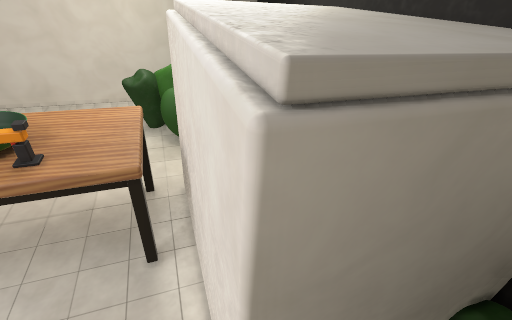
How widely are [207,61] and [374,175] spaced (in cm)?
44.0

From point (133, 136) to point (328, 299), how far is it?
1.442 metres

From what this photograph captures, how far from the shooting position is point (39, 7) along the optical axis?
10.728ft

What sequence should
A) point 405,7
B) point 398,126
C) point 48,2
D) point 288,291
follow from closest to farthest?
1. point 398,126
2. point 288,291
3. point 405,7
4. point 48,2

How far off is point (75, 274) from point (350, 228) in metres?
1.858

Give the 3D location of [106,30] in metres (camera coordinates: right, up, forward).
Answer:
(-2.027, 1.756, 3.612)

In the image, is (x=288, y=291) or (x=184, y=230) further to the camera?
(x=184, y=230)

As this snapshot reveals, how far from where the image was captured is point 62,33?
347.4 centimetres

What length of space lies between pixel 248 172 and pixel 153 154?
277.2cm

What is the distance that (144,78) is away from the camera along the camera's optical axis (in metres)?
3.040

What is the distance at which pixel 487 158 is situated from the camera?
23.15 inches

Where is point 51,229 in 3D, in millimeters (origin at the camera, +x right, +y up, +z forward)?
(-1523, -518, 1984)

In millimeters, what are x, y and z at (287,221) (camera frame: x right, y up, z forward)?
(56, -109, 472)

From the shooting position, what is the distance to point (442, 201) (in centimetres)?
62.4

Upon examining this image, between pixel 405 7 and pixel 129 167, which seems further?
pixel 405 7

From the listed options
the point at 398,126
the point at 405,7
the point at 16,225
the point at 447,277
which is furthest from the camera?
the point at 16,225

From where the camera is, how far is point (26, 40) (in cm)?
339.2

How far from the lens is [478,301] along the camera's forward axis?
50.06 inches

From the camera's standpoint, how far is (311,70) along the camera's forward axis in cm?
36.4

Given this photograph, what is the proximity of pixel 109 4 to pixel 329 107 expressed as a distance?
4.171 metres

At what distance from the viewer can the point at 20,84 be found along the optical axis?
3611mm

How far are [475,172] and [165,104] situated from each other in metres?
2.848

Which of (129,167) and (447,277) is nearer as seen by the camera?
(447,277)
